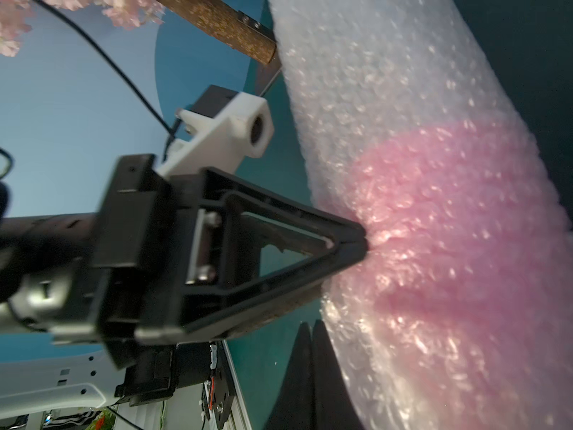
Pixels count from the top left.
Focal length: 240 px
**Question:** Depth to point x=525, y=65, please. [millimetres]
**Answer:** Looks like 123 millimetres.

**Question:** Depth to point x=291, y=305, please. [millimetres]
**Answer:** Looks like 130 millimetres.

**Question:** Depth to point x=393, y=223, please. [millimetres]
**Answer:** Looks like 95 millimetres.

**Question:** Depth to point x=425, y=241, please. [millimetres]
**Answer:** Looks like 87 millimetres.

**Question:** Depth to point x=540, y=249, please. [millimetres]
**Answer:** Looks like 77 millimetres.

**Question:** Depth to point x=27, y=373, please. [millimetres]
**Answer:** Looks like 341 millimetres.

